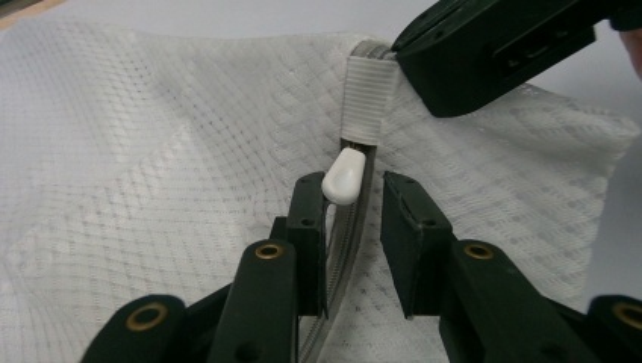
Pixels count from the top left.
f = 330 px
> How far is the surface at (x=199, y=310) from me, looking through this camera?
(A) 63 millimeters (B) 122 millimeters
(A)
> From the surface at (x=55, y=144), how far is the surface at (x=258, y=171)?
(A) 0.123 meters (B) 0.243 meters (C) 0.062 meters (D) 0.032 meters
(A)
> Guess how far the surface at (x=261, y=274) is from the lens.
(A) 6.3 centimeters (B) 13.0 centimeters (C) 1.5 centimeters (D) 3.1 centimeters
(A)
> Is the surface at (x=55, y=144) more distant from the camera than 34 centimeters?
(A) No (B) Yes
(A)
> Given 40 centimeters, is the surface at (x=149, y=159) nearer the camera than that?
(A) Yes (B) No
(A)
